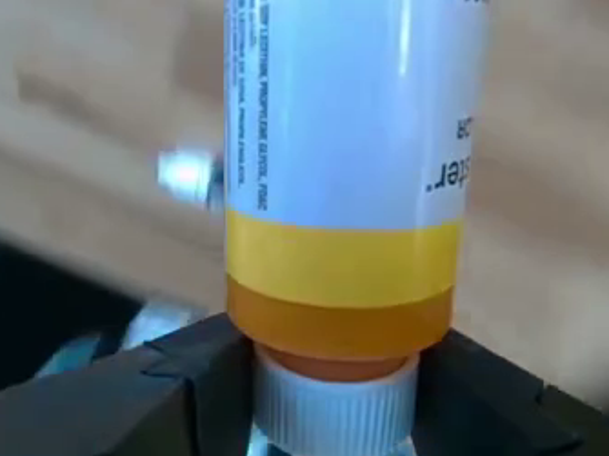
Question: How far is pixel (288, 206) from me, looking through this camera? Answer in a sentence.
Answer: Pixel (288, 206) sits about 3 in away.

Question: Guess how far pixel (99, 266) is from the lens. Tell me briefly.
Answer: 15 in, roughly.

Question: How far off is pixel (295, 126) from whoever took this picture? Answer in a sentence.
Answer: It's about 3 in away.

Question: Which is closer to where the photo was taken from, pixel (549, 109) or pixel (586, 22)? Answer in a sentence.
Answer: Pixel (586, 22) is nearer the lens.

Question: Say the depth of pixel (369, 287). Tell me briefly.
Answer: About 3 in from the camera.

Question: Calculate the distance from pixel (549, 109) to pixel (288, 206). Tell me briefly.
Answer: 6 in or so.

Question: is the camera less than 1 in away from pixel (422, 100)
Answer: nope

